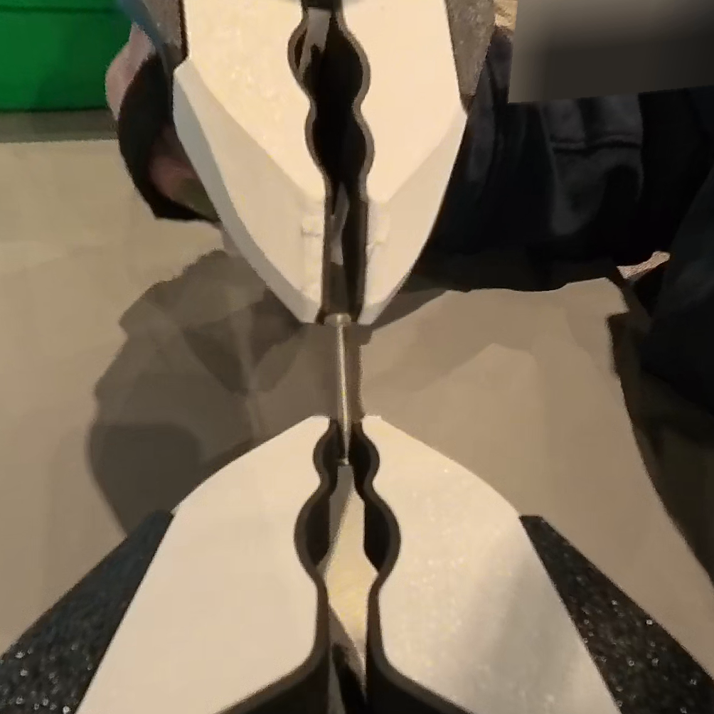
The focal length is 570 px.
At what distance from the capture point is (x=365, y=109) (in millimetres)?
135

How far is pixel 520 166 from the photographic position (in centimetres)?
27.6

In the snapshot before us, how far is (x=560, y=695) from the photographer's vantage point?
0.202 feet

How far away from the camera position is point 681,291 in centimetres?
24.2

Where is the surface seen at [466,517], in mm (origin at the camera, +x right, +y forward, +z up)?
(18, 92, -28)

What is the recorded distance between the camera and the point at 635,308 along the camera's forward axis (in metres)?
0.30

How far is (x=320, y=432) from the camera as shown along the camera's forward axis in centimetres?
11.7

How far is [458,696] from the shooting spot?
61 mm

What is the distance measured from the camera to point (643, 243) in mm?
317

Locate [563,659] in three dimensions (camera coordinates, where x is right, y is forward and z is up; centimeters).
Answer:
(2.6, 6.6, -3.8)

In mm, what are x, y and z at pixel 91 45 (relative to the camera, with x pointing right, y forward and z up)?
(-146, 352, 164)

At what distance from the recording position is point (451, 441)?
0.22 meters
